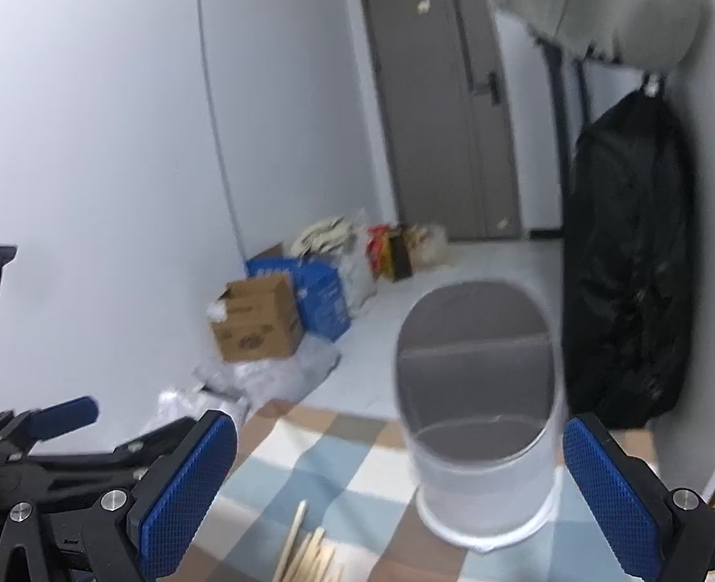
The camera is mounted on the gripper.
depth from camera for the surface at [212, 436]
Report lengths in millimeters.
94
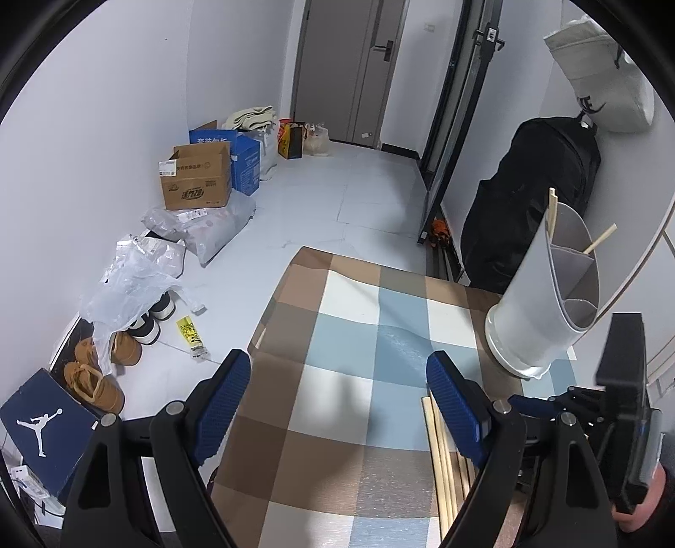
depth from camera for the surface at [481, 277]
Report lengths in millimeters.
533
